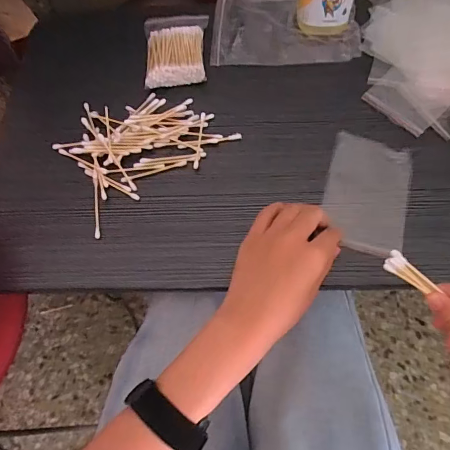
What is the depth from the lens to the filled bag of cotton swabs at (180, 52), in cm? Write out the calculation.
Opposite edges: (175, 16), (175, 86)
True size across the line of sight ≈ 8.5 cm
Apparent size = 86 - 16 = 70 px
Focal length ≈ 390 px
Distance = focal length · true size / apparent size = 390 · 8.5 / 70 = 47.4 cm
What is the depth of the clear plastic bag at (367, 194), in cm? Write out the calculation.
Opposite edges: (379, 142), (357, 251)
True size across the line of sight ≈ 10.9 cm
Apparent size = √((379 - 357)² + (251 - 142)²) = 111 px
Distance = focal length · true size / apparent size = 390 · 10.9 / 111 = 38.3 cm
